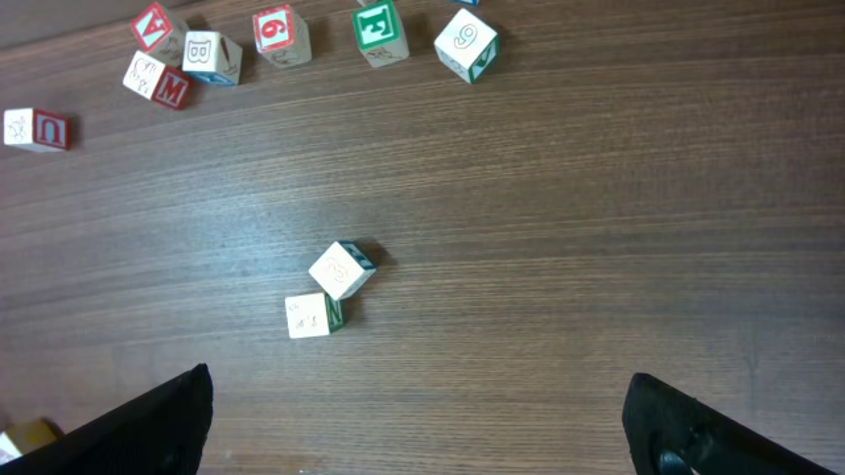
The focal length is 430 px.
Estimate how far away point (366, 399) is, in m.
0.319
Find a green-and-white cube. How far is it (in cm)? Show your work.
Location: (376, 21)
Edges: (356, 42), (403, 26)
Size in pixels = √((403 − 356)² + (42 − 26)²) = 50 px
True size ≈ 3.4 cm
Distance = focal length × true size / size in pixels = 430 × 3.4 / 50 = 29.2 cm
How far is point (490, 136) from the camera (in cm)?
30.5
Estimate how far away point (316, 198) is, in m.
0.331
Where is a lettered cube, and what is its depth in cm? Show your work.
Location: (283, 40)
Edges: (256, 43), (308, 31)
Size in pixels = √((308 − 256)² + (43 − 31)²) = 53 px
True size ≈ 3.8 cm
Distance = focal length × true size / size in pixels = 430 × 3.8 / 53 = 30.8 cm
